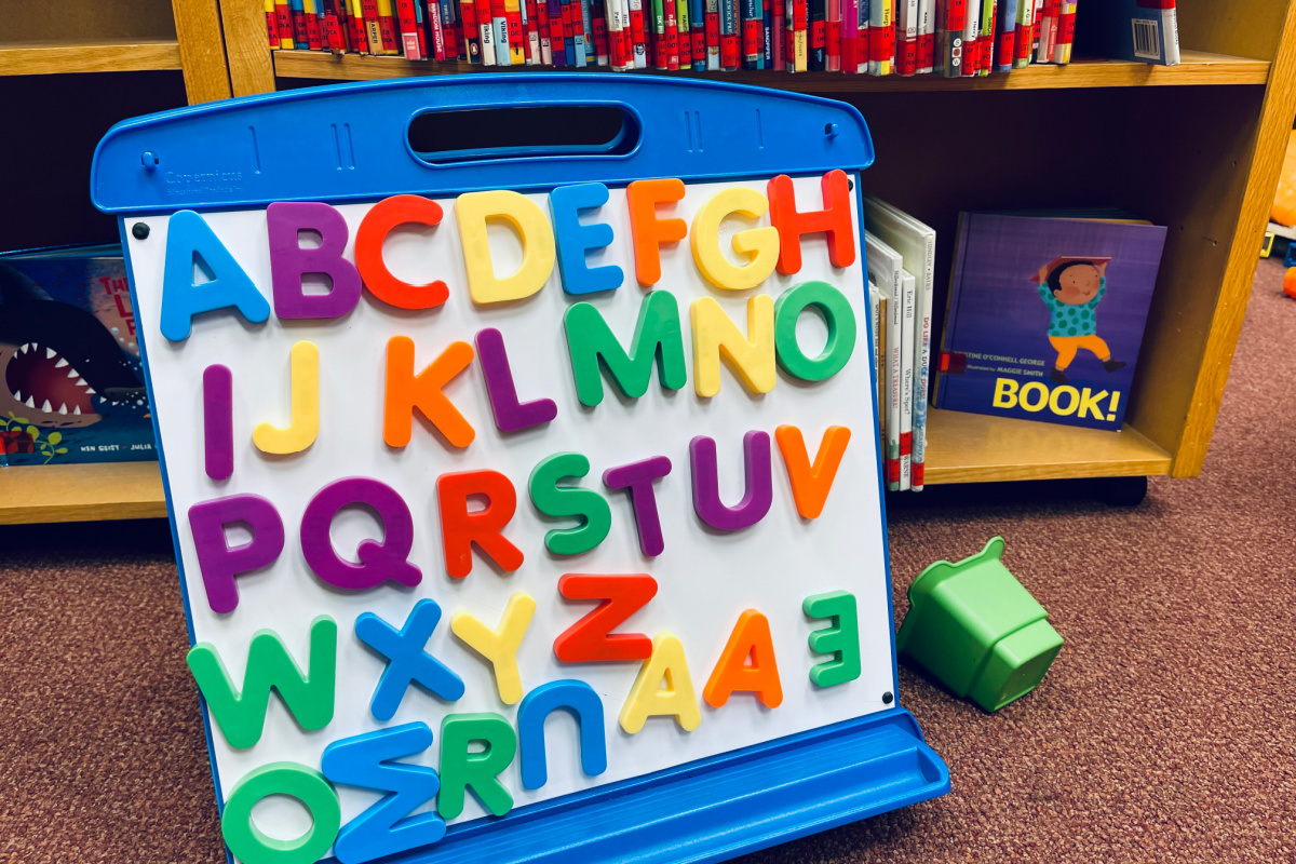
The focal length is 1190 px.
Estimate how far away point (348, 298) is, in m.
0.726
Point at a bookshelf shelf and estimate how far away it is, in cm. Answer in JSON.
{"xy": [834, 82], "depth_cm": 102.3}
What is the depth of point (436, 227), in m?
0.742
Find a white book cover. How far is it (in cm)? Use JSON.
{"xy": [925, 292], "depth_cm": 101.5}
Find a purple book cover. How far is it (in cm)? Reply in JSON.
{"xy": [1045, 316], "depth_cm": 126.0}
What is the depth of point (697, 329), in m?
0.790
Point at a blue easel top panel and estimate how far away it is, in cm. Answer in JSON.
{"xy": [382, 150], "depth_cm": 73.3}
